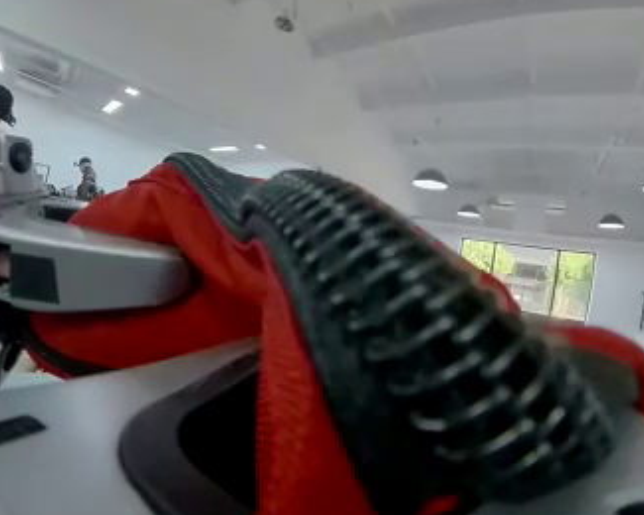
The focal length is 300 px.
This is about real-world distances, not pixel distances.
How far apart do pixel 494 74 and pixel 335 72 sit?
2467mm

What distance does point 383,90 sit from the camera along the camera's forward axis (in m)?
4.518

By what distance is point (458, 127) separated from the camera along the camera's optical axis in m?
4.814

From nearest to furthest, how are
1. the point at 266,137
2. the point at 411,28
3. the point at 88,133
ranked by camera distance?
the point at 411,28 < the point at 266,137 < the point at 88,133

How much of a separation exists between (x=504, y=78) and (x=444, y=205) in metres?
4.059

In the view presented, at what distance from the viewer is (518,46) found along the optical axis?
2.669 meters

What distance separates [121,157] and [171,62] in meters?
5.129

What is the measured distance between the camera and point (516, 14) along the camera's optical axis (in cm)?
208.9

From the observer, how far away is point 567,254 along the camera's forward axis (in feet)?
19.805

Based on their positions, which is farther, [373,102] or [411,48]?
[373,102]

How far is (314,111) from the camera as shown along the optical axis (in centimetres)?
440.6

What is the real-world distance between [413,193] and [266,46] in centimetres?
551.5

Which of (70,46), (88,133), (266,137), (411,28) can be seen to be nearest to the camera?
(70,46)

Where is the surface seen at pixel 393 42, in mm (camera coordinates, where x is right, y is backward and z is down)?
(976, -3229, -2787)

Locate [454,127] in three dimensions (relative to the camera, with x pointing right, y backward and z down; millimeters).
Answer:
(2467, -4855, -2284)

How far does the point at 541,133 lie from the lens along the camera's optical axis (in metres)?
4.052

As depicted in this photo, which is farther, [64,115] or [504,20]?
[64,115]

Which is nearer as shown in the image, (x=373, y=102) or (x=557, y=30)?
(x=557, y=30)

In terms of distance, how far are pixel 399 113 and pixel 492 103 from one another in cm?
164.1

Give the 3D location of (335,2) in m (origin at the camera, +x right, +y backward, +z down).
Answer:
(0.178, -2.694, -2.941)

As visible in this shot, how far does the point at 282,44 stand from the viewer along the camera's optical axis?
3.370 m

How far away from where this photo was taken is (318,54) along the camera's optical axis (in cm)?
365.9

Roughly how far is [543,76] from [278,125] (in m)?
3.908
